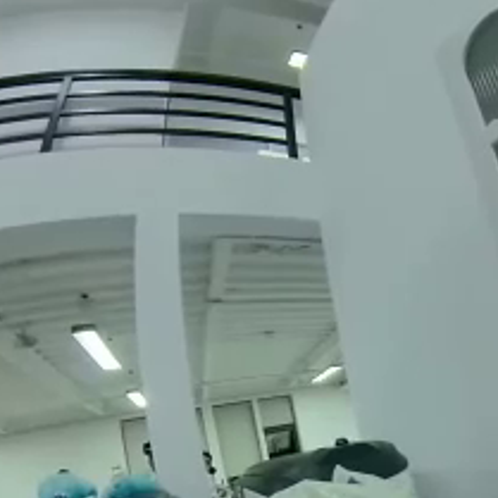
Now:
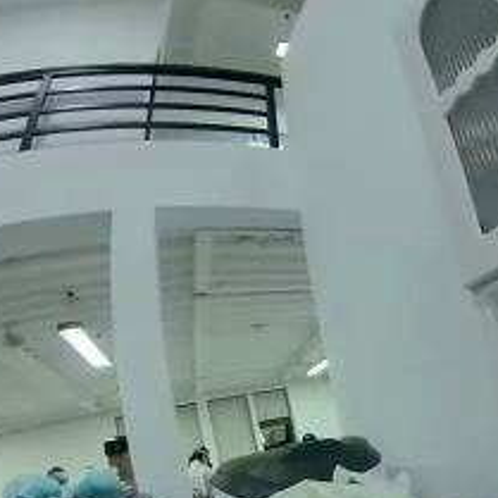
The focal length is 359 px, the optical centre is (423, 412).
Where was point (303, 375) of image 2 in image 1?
[309, 382]
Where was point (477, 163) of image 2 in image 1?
out of view
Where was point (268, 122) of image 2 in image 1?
[286, 133]
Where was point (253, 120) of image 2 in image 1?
[271, 130]
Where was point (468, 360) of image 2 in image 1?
[495, 370]
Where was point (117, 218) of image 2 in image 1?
[141, 222]
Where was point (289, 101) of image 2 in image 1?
[311, 114]
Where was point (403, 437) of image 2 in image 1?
[426, 442]
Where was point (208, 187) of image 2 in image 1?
[230, 195]
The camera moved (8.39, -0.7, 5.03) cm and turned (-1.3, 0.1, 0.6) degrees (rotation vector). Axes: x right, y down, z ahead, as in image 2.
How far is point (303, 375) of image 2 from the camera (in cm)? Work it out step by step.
Same point in image 1: (309, 382)
Lens distortion: small
Without the rotation = (309, 382) rotated by (1.3, -0.1, -0.6) degrees = (308, 375)
Shift in x = 308 - 303 = 5 px, too small to triangulate
Depth ≈ 447.7 cm
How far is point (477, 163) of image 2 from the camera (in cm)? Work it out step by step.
Same point in image 1: out of view, so can't triangulate
Depth ≈ 48.8 cm
